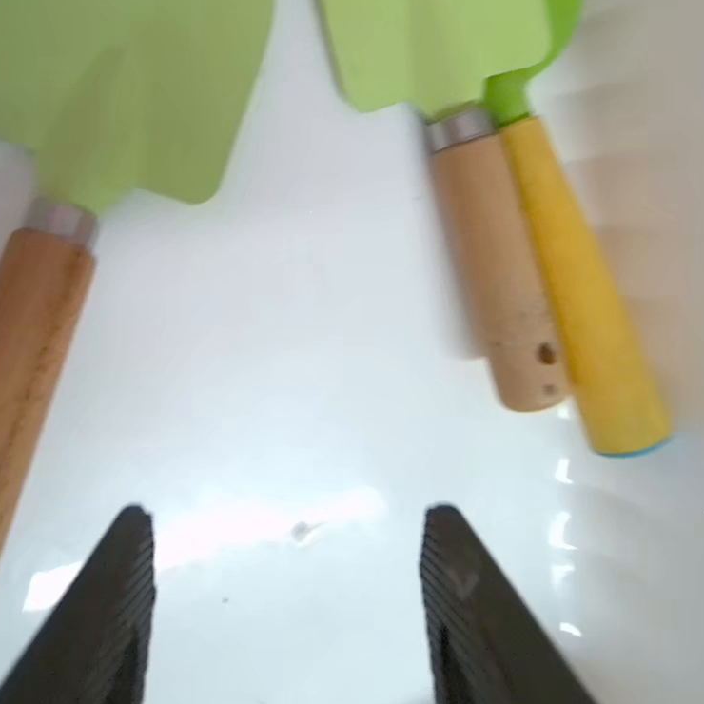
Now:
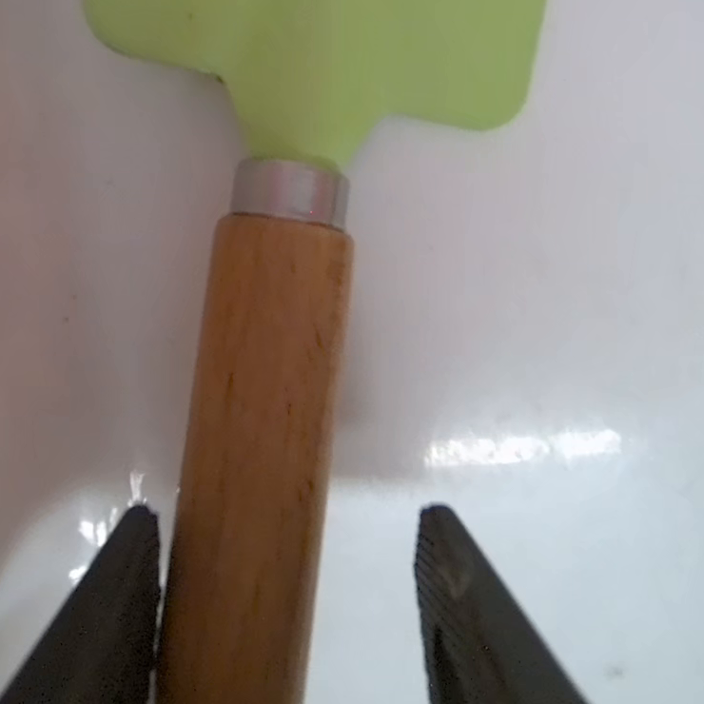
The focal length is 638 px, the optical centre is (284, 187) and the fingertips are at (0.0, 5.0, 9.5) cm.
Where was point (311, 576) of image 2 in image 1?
[25, 449]
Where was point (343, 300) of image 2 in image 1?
[79, 290]
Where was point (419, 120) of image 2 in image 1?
[154, 193]
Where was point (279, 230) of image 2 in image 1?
[45, 239]
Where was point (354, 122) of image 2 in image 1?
[111, 187]
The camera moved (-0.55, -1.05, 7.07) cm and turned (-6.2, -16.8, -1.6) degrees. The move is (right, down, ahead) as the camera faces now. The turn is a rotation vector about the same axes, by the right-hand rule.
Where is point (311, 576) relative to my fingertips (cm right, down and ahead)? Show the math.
Match in image 1: (25, 449)
Lens distortion: small
Without the rotation = (25, 449) rotated by (6.2, 16.8, 1.6) degrees = (225, 352)
Shift in y = 352 − 576 = -224 px
Pixels from centre = 352 − 187 = 165 px
Depth = (focal length × move down − pixels from centre × move ahead) / shift = (638 × (-1.05) − 165 × 7.07) / (-224) = (-669.9 − 1166.55) / (-224) = -1836.45 / (-224) = 8.2 cm
Right of the camera ≈ 0.3 cm
Down from the camera ≈ 4.7 cm
Offset = (right, down, depth) − fingertips = (0.3, 4.7, 8.2) − (0.0, 5.0, 9.5) = (0.3, -0.3, -1.3) cm
Is that point where the fingertips would close? yes
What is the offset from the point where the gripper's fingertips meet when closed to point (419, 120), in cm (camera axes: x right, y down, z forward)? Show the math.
Match in image 1: (154, 193)
Lens distortion: small
Without the rotation = (154, 193) rotated by (6.2, 16.8, 1.6) degrees = (344, 123)
Shift in x = 344 − 419 = -75 px
Pixels from centre = 344 − 284 = 60 px
Depth = (focal length × move right − pixels from centre × move ahead) / shift = (638 × (-0.55) − 60 × 7.07) / (-75) = (-350.9 − 424.2) / (-75) = -775.1 / (-75) = 10.3 cm
Right of the camera = (x − centre x) × depth / focal length = (419 − 284) × 10.3 / 638 = 2.2 cm
Down from the camera = (y − centre y) × depth / focal length = (120 − 187) × 10.3 / 638 = -1.1 cm
Offset = (right, down, depth) − fingertips = (2.2, -1.1, 10.3) − (0.0, 5.0, 9.5) = (2.2, -6.1, 0.8) cm
Is that point where the fingertips would close? no
